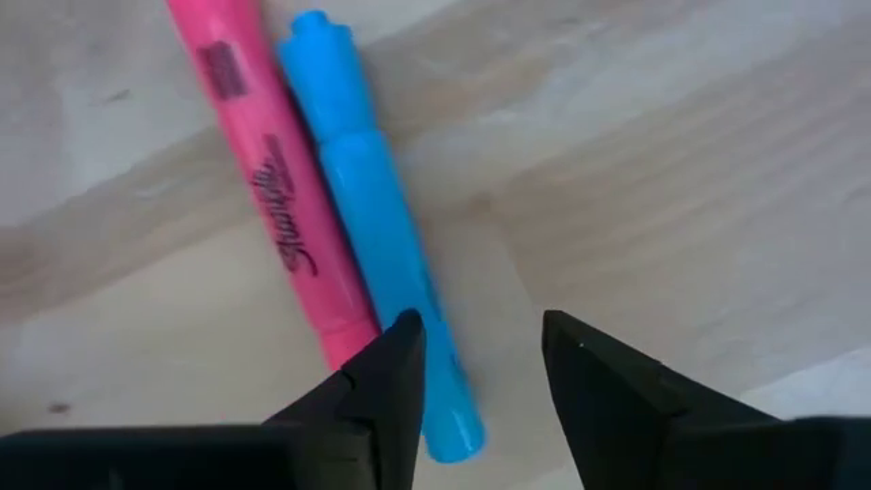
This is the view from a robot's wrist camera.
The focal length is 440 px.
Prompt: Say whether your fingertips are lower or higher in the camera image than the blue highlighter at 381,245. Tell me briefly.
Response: In the camera image, the fingertips appear lower than the blue highlighter at 381,245.

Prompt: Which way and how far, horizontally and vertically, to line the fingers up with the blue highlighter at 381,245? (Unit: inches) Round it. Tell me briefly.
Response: 1 inch left and 1 inch up, roughly.

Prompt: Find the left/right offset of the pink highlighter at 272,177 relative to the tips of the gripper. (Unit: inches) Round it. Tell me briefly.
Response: Estimate: 2 inches left.

